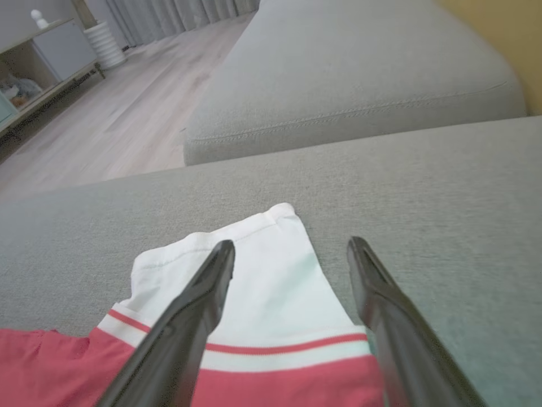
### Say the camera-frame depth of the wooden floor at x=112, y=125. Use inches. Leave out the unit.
66.9

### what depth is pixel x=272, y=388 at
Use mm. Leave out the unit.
124

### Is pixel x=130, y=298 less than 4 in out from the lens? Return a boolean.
False

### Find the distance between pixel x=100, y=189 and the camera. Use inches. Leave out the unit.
14.5

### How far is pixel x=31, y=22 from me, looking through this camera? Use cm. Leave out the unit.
236.0

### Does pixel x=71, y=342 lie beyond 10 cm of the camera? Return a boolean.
True

